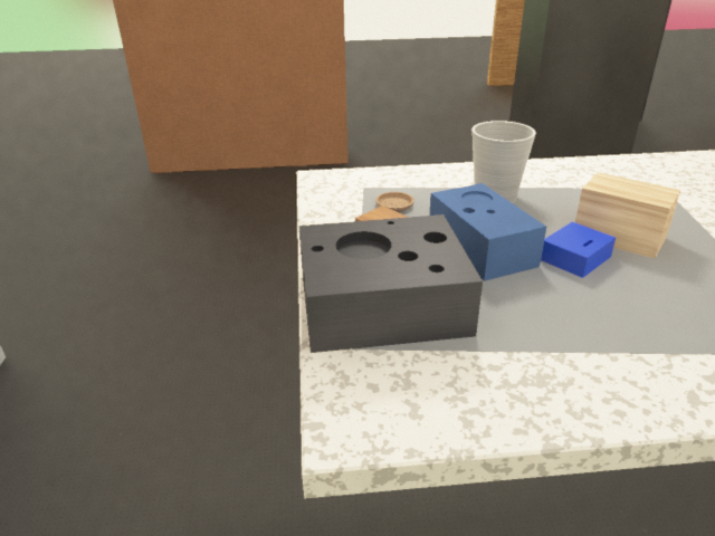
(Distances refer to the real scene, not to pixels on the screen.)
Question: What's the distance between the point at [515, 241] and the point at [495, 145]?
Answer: 16.2 cm

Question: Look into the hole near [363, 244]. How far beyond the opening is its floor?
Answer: 1.0 cm

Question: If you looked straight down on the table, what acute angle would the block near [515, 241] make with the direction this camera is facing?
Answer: 22°

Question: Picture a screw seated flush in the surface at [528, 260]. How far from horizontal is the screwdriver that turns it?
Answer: 0°

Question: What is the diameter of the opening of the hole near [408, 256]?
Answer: 1.9 cm

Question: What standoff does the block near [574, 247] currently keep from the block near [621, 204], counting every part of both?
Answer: 1.3 cm

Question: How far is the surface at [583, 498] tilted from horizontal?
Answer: 0°

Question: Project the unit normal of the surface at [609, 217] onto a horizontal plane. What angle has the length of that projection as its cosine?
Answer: 0°

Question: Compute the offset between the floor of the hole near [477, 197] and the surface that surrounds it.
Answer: 0.4 cm

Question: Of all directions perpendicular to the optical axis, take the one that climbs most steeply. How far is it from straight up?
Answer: 32°

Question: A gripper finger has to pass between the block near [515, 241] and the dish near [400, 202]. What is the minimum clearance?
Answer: 5.4 cm

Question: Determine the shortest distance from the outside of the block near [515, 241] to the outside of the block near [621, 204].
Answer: 7.8 cm

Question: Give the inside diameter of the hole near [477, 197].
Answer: 3.5 cm

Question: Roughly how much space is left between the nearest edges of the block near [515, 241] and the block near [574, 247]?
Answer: 0.9 cm

